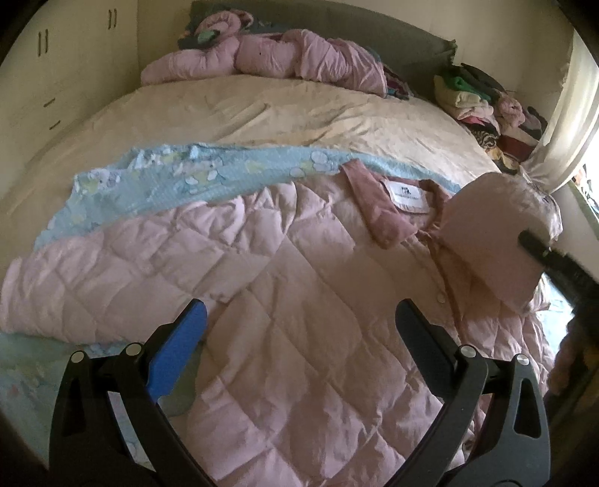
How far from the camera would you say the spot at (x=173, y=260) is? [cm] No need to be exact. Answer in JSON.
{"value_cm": 21}
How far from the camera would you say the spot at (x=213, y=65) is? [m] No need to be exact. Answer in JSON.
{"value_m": 0.87}
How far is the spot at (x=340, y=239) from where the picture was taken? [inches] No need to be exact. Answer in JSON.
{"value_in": 11}
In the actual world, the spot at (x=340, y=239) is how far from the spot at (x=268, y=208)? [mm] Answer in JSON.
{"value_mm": 94}
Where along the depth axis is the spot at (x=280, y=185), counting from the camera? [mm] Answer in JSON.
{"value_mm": 310}
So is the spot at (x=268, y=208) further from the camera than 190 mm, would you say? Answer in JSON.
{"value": true}
